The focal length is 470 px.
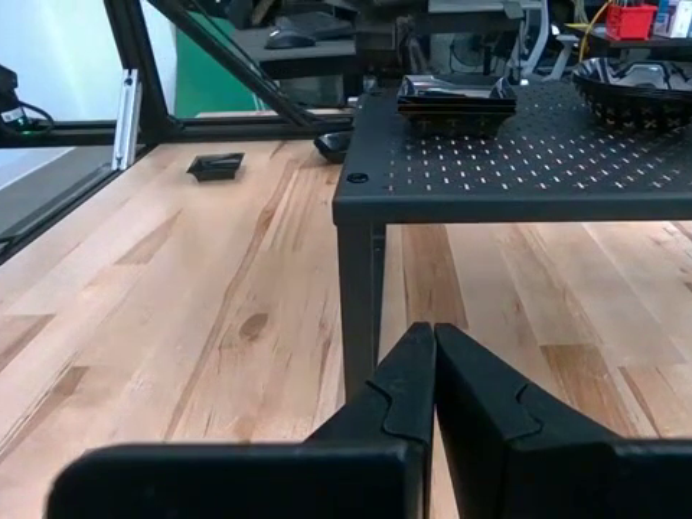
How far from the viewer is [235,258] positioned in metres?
0.42

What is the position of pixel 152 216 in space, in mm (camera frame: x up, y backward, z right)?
(44, -504, -199)

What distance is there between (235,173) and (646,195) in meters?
0.50

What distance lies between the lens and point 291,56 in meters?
1.05

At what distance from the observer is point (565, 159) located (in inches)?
8.31

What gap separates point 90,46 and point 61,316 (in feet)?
8.16

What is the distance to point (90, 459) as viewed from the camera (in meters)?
0.04

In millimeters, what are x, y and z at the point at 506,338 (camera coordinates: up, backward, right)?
(-53, -307, 109)

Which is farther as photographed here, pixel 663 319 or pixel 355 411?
pixel 663 319

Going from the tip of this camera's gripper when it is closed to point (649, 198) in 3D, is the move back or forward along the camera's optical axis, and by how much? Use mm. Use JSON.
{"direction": "forward", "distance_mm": 67}

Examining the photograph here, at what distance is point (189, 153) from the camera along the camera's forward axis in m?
0.67

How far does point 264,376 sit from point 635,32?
2921 mm

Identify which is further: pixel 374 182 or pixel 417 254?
pixel 417 254

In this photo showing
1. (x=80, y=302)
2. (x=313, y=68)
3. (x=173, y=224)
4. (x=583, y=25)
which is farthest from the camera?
(x=583, y=25)

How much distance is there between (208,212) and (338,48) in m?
0.71

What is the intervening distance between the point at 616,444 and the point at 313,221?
1.464ft

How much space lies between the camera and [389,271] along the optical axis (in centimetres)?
38.6

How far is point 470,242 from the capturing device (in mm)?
417

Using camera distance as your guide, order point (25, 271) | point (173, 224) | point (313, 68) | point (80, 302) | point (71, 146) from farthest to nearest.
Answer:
point (313, 68) → point (71, 146) → point (173, 224) → point (25, 271) → point (80, 302)

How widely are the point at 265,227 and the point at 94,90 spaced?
94.66 inches

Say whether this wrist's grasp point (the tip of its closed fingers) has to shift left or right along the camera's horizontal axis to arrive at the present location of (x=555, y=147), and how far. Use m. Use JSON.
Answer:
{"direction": "right", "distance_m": 0.084}

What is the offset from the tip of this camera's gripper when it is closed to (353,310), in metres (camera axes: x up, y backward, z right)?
(-0.004, -0.104, -0.017)

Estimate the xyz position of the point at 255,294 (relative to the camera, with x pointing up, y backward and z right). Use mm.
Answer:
(-27, -372, -69)

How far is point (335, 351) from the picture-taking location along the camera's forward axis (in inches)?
12.24

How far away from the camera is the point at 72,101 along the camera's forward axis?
235.1 cm

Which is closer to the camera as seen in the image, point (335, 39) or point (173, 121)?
point (173, 121)

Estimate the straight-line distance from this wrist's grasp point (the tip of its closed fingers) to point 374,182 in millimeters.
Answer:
106
